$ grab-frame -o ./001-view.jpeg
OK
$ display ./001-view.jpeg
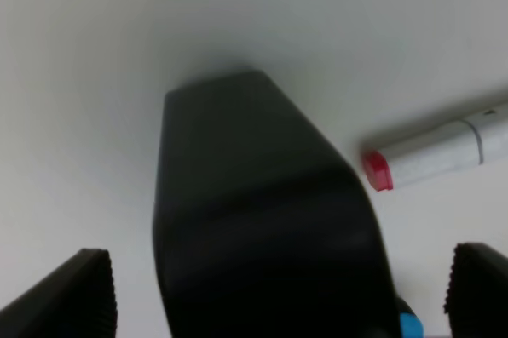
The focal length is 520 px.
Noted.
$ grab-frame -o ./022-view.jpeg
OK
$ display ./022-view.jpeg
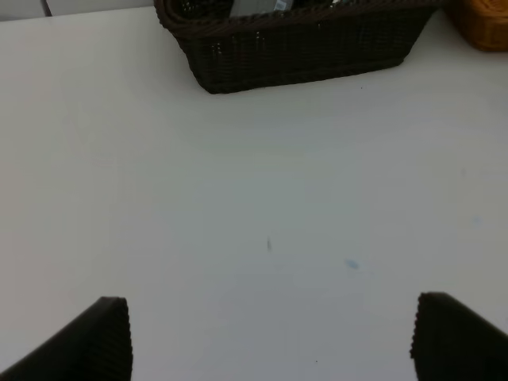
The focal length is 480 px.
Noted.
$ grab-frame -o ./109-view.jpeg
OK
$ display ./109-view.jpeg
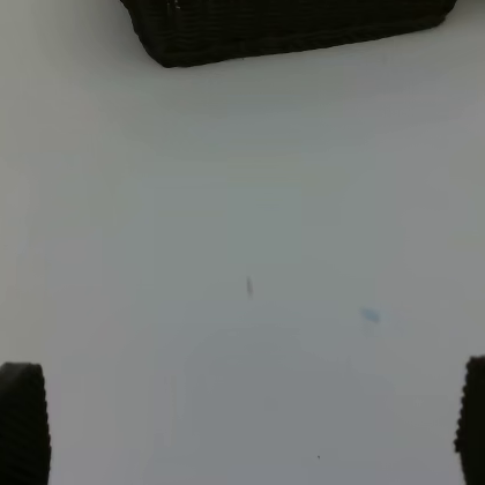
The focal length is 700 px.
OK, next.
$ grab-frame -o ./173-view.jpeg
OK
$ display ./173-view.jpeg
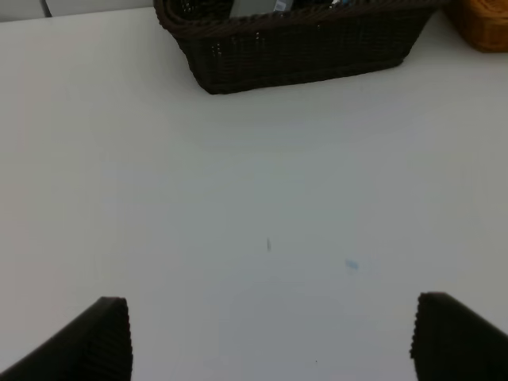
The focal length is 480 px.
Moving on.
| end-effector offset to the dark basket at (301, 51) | Right 46 mm; up 12 mm; forward 437 mm. |
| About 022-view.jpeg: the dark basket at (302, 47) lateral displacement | Right 46 mm. |
